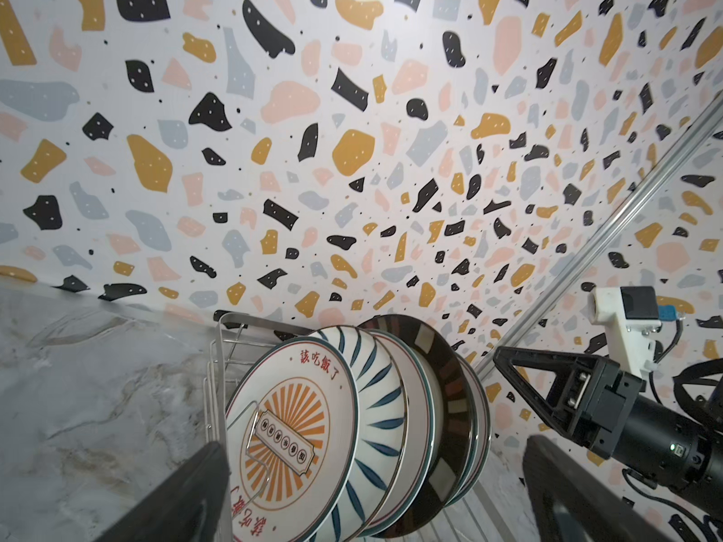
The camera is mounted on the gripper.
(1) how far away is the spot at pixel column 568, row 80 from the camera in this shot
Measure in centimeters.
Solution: 50.4 cm.
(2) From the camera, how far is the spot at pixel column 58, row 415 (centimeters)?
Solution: 29.4 cm.
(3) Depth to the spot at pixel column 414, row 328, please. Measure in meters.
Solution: 0.370 m.
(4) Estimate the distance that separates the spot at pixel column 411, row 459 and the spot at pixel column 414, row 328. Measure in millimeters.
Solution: 136 mm.
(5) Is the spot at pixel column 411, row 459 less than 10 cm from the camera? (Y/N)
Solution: N.
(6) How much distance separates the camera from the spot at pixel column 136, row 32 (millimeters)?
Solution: 326 mm.
